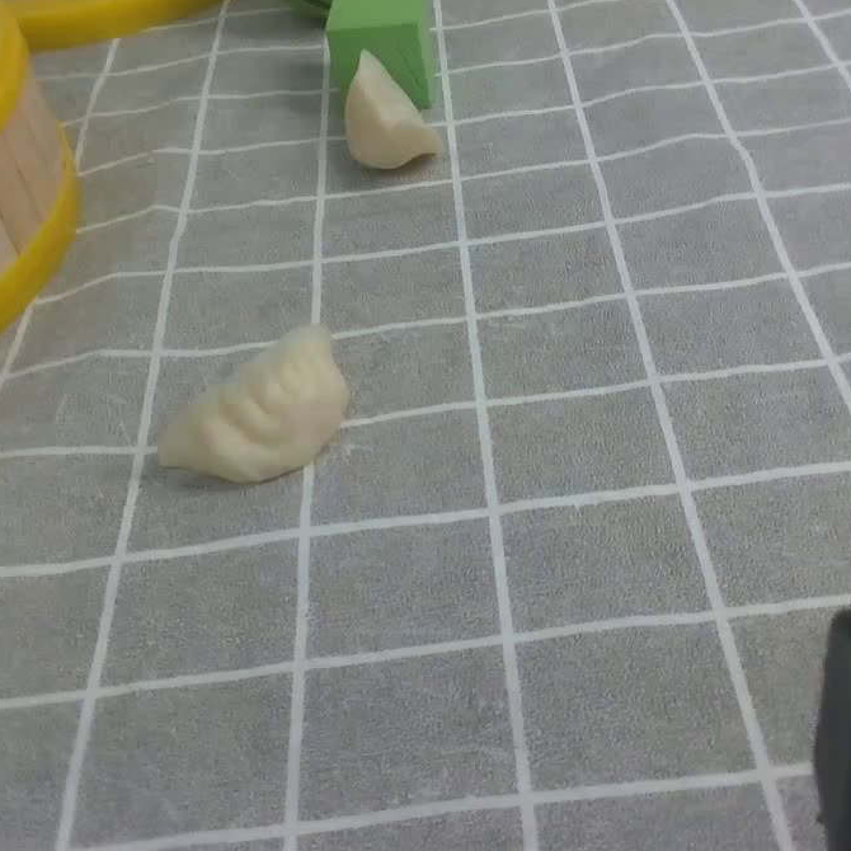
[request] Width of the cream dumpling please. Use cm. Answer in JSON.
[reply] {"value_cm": 3.0}
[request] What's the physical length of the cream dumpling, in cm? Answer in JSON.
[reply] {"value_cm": 4.8}
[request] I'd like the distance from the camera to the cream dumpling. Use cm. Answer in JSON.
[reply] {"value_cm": 30.0}
